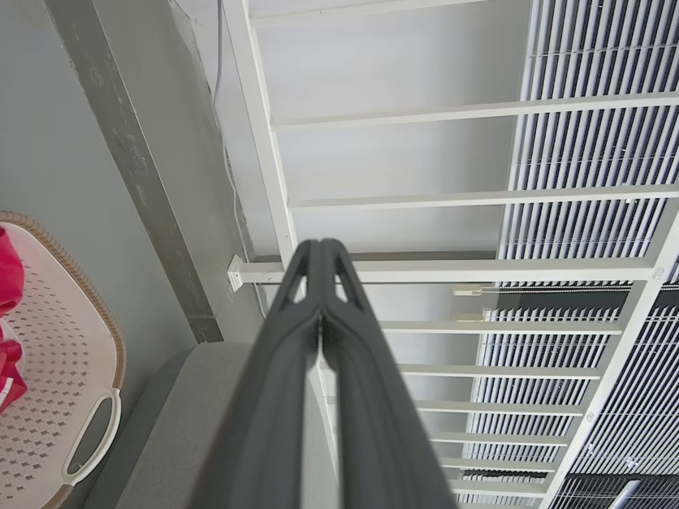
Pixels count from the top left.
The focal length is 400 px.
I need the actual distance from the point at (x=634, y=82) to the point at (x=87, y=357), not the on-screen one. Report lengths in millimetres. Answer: 975 mm
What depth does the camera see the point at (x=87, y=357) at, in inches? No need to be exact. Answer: 19 in
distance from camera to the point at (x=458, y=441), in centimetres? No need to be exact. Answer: 137 cm
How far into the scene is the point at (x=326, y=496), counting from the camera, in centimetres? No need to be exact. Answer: 76 cm
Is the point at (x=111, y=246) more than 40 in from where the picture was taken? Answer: No
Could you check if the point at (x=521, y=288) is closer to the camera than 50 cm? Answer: No
